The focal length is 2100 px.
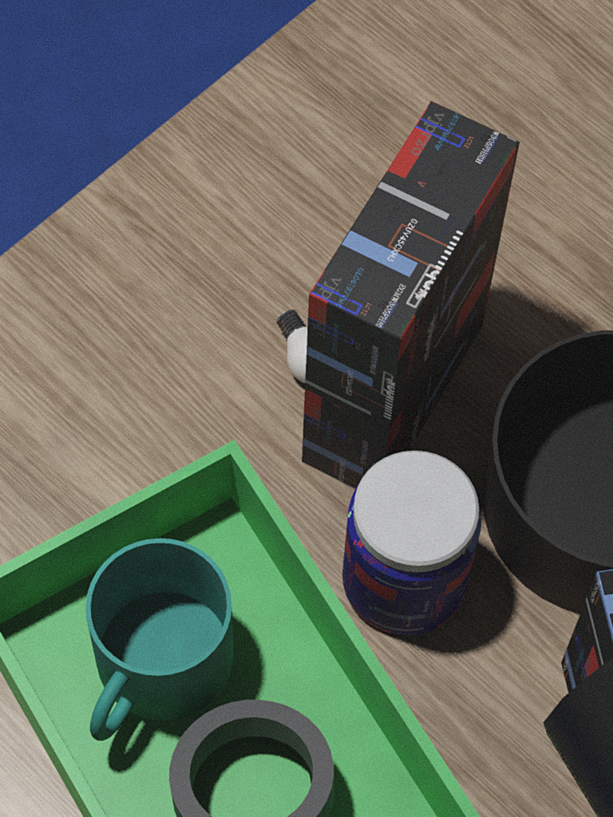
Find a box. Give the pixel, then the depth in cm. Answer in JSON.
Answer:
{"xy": [404, 294], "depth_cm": 123.2}

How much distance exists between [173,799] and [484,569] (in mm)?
276

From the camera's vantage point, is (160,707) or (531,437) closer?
(160,707)

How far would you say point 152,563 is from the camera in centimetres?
134.6

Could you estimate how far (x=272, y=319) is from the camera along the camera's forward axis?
1.494 m

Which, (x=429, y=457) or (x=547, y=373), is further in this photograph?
(x=547, y=373)

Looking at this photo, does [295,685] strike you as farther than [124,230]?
No

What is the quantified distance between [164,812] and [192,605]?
13.9 cm

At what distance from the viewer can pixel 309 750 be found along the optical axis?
4.244 feet

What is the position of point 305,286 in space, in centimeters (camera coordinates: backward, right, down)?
(-150.6, -0.1, -8.7)

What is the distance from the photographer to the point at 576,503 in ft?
4.697

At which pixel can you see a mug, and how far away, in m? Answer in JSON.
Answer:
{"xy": [158, 630], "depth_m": 1.382}

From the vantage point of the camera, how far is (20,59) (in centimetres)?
234.0

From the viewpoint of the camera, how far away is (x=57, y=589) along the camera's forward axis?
1.392 m

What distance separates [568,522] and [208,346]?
0.925ft

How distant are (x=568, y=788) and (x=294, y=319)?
14.68 inches

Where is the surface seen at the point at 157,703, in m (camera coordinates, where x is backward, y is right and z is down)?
(-1.327, -0.094, 0.187)

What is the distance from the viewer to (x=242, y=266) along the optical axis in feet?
4.961

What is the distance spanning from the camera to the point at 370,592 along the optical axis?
1.339 m
